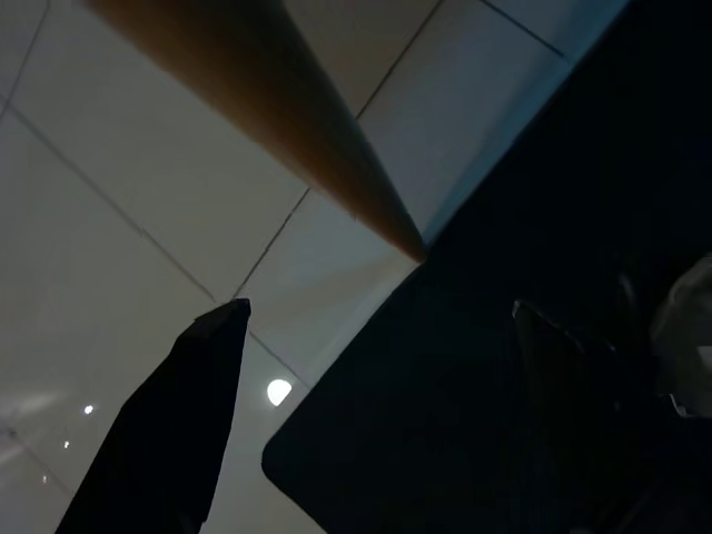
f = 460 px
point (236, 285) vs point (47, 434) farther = point (47, 434)
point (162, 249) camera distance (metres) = 0.794
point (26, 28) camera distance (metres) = 0.828
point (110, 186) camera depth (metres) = 0.817
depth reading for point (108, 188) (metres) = 0.819
